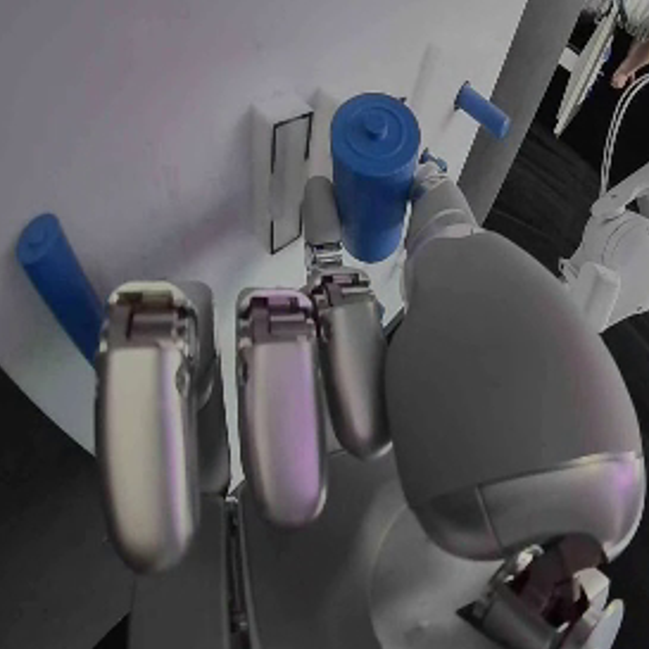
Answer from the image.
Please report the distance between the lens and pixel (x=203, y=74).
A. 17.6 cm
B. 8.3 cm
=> B
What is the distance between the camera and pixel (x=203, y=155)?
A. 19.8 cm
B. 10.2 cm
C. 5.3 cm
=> B
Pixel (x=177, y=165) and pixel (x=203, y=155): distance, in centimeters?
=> 1.0 cm
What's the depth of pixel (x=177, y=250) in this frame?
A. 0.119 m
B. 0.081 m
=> A
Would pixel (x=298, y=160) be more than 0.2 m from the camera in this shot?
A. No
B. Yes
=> A
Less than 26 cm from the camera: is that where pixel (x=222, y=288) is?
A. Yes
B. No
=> A
